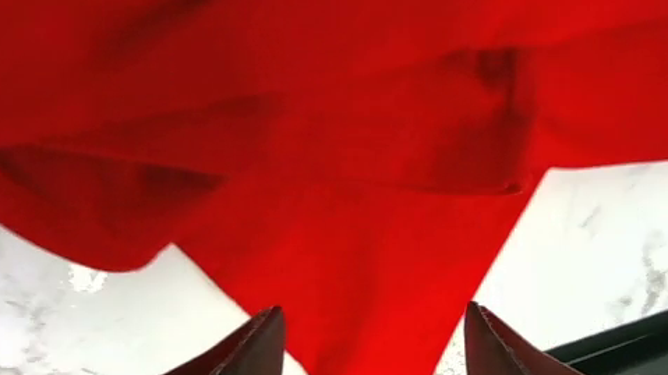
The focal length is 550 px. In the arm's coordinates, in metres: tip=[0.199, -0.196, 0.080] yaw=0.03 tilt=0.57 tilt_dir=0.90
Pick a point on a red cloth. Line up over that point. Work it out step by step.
Red cloth: pixel (328, 103)
Going straight down, the gripper lands at: (301, 228)
Error right in the picture: about 0.005 m
Error up in the picture: about 0.050 m
Picture right, in the arm's axes = (cos(yaw), sin(yaw)) = (cos(0.03), sin(0.03)) = (1.000, 0.030)
Picture up, in the arm's axes = (-sin(yaw), cos(yaw)) = (-0.030, 1.000)
Move = error right * picture right + error up * picture up = 0.005 * (1.000, 0.030) + 0.050 * (-0.030, 1.000) = (0.004, 0.050) m
Goal = tip + move = (0.199, -0.196) + (0.004, 0.050) = (0.203, -0.146) m
Distance to move = sqrt(0.004^2 + 0.050^2) = 0.050 m
Lined up before moving (within 0.02 m)? 0.050 >= 0.02, so no
